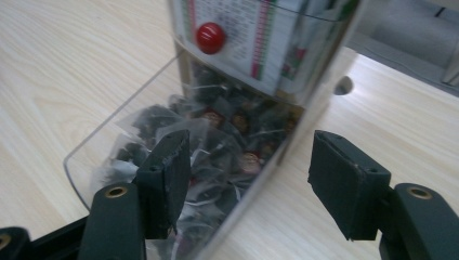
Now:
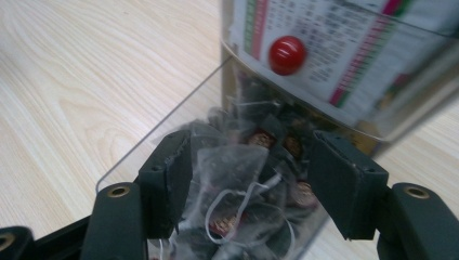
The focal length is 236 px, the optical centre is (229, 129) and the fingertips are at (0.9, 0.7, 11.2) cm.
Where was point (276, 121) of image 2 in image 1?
[226, 103]
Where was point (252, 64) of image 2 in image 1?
[194, 51]
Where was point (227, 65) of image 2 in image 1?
[182, 56]
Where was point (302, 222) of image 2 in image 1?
[249, 187]
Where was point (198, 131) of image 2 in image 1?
[156, 113]
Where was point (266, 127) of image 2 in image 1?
[216, 107]
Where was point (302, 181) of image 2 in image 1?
[248, 152]
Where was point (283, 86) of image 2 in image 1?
[216, 65]
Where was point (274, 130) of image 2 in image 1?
[223, 110]
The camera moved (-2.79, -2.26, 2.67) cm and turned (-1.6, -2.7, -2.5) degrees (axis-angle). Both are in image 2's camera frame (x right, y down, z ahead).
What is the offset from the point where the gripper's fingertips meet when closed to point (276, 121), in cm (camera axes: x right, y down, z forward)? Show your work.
Same point in image 1: (226, 103)
Lens distortion: small
Corrected for the turn = (226, 103) rotated by (1.6, 2.7, 2.5) degrees = (238, 96)
Parallax in x = 238 - 276 = -38 px
Pixels from centre = 238 - 229 = 9 px
Depth = (focal length * move right - pixels from centre * move ahead) / parallax = (236 * (-2.79) - 9 * 2.67) / (-38) = (-658.44 - 24.03) / (-38) = -682.47 / (-38) = 18.0 cm
Right of the camera = (x - centre x) * depth / focal length = (276 - 229) * 18.0 / 236 = 3.6 cm
Down from the camera = (y - centre y) * depth / focal length = (121 - 129) * 18.0 / 236 = -0.6 cm
From the fingertips = (right, down, depth) - fingertips = (3.6, -0.6, 18.0) - (0.9, 0.7, 11.2) = (2.7, -1.3, 6.8) cm
Between the fingers? no
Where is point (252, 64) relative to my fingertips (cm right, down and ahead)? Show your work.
Same point in image 1: (194, 51)
Lens distortion: small
Corrected for the turn = (194, 51) rotated by (1.6, 2.7, 2.5) degrees = (209, 43)
Parallax in x = 209 - 252 = -43 px
Pixels from centre = 209 - 229 = -20 px
Depth = (focal length * move right - pixels from centre * move ahead) / parallax = (236 * (-2.79) - (-20) * 2.67) / (-43) = (-658.44 - (-53.4)) / (-43) = -605.04 / (-43) = 14.1 cm
Right of the camera = (x - centre x) * depth / focal length = (252 - 229) * 14.1 / 236 = 1.4 cm
Down from the camera = (y - centre y) * depth / focal length = (64 - 129) * 14.1 / 236 = -3.9 cm
From the fingertips = (right, down, depth) - fingertips = (1.4, -3.9, 14.1) - (0.9, 0.7, 11.2) = (0.5, -4.6, 2.9) cm
Between the fingers? no
